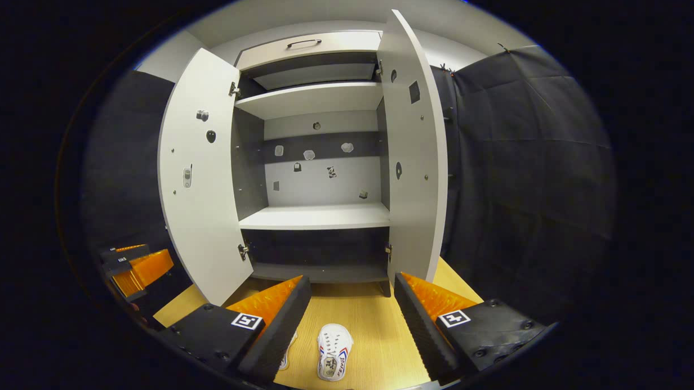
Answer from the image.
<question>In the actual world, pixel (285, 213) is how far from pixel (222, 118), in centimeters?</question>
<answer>43.1 centimeters.</answer>
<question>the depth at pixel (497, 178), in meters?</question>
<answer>0.709 meters.</answer>
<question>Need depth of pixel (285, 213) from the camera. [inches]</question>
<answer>24.6 inches.</answer>
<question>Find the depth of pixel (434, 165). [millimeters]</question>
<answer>221 millimeters.</answer>
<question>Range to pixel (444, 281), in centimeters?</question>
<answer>59.9 centimeters.</answer>
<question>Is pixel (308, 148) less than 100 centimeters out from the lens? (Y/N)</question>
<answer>Y.</answer>
